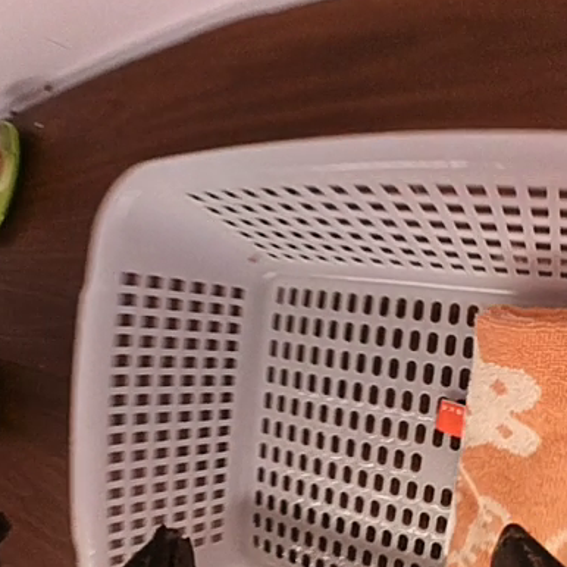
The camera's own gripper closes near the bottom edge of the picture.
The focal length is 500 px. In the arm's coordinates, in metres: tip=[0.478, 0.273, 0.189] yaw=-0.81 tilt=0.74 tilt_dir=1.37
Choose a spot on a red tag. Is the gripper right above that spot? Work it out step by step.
Red tag: pixel (450, 420)
Where the gripper would land: (468, 463)
Error right in the image ≈ -0.018 m
Error up in the image ≈ 0.014 m
Image right, in the arm's axes = (cos(yaw), sin(yaw)) = (cos(-0.81), sin(-0.81)) = (0.689, -0.724)
Image up, in the arm's axes = (-sin(yaw), cos(yaw)) = (0.724, 0.689)
Move = error right × image right + error up × image up = -0.018 × (0.689, -0.724) + 0.014 × (0.724, 0.689) = (-0.002, 0.023) m
Target = tip + move = (0.478, 0.273) + (-0.002, 0.023) = (0.476, 0.296) m
Distance to move = √((-0.002)² + 0.023²) = 0.023 m
Lined up (within 0.02 m)? 0.023 ≥ 0.02, so no
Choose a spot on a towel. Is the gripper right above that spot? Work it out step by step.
Towel: pixel (557, 373)
Where the gripper would land: (468, 463)
Error right in the image ≈ 0.039 m
Error up in the image ≈ 0.036 m
Image right, in the arm's axes = (cos(yaw), sin(yaw)) = (cos(-0.81), sin(-0.81)) = (0.689, -0.724)
Image up, in the arm's axes = (-sin(yaw), cos(yaw)) = (0.724, 0.689)
Move = error right × image right + error up × image up = 0.039 × (0.689, -0.724) + 0.036 × (0.724, 0.689) = (0.053, -0.003) m
Target = tip + move = (0.478, 0.273) + (0.053, -0.003) = (0.531, 0.270) m
Distance to move = √(0.053² + (-0.003)²) = 0.053 m
Lined up (within 0.02 m)? 0.053 ≥ 0.02, so no
